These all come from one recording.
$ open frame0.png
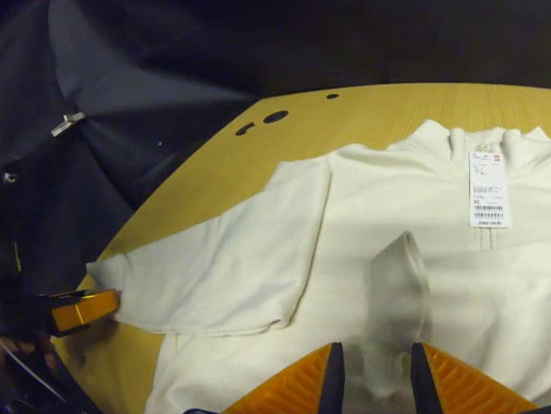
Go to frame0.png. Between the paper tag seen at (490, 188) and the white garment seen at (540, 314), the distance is 15.8 centimeters.
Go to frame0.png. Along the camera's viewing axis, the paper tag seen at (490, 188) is 23.4 centimeters out.
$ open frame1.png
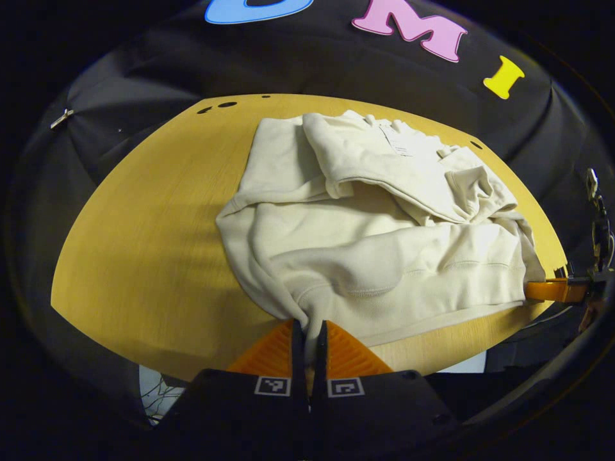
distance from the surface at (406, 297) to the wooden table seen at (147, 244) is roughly 25.3 centimeters
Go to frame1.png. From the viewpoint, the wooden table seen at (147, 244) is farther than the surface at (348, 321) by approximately 3.8 centimeters.
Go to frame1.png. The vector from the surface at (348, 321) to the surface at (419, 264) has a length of 8.3 centimeters.
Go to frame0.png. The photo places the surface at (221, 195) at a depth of 42.2 centimeters.
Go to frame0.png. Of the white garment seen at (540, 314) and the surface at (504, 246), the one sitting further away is the surface at (504, 246).
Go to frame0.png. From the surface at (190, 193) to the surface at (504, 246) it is 43.1 centimeters.
